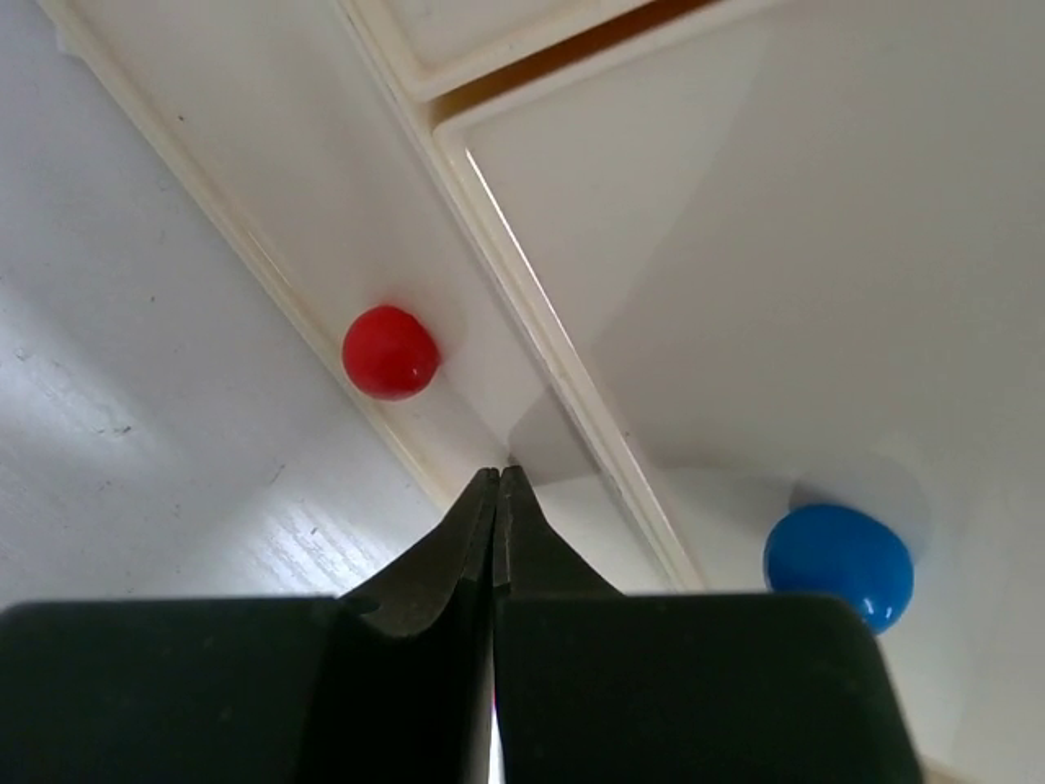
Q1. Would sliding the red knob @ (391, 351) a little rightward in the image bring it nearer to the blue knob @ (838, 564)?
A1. yes

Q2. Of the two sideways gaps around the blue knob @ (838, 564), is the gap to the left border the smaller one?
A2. no

